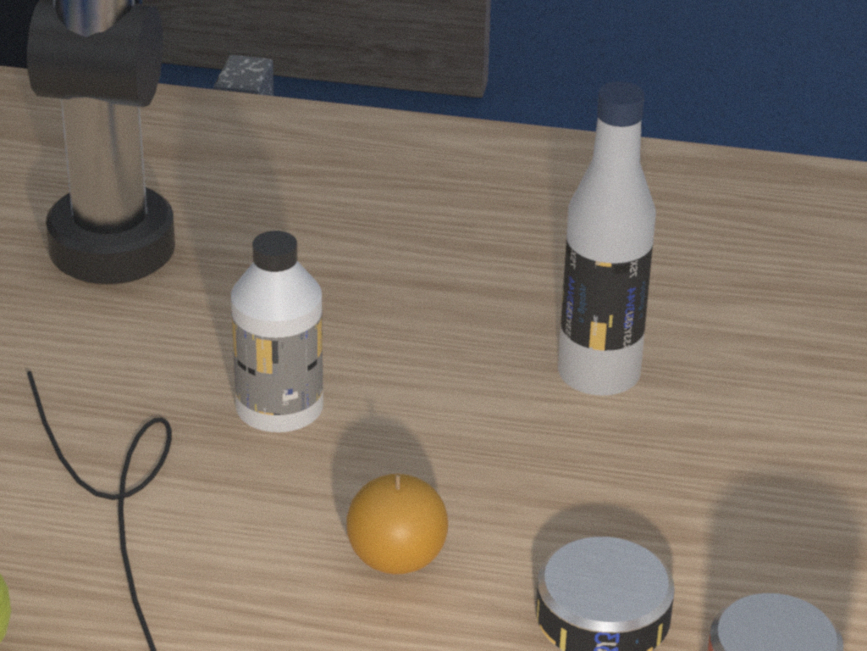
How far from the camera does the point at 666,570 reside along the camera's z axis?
1383 mm

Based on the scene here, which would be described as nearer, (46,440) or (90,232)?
(46,440)

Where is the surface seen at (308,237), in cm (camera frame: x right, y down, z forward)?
(-9.7, -6.8, 172.9)

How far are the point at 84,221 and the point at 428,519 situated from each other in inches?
16.70

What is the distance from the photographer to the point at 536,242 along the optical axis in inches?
68.13

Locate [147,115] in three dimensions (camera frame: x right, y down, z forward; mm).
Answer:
(-241, -177, 1870)

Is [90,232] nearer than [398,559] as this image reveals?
No

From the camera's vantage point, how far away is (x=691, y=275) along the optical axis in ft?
5.570

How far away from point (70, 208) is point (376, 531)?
17.47 inches

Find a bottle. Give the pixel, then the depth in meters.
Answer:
(608,254), 1.505 meters

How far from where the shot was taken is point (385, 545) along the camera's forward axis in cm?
139.0

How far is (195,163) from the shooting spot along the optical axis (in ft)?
5.945

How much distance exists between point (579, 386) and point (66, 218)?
41.5 centimetres

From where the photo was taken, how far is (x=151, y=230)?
1.671 metres

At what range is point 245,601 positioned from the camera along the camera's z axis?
1.403m

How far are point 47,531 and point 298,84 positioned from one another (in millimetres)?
2030

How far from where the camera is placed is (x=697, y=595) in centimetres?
141.6

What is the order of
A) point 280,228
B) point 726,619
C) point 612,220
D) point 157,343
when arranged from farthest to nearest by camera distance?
1. point 280,228
2. point 157,343
3. point 612,220
4. point 726,619
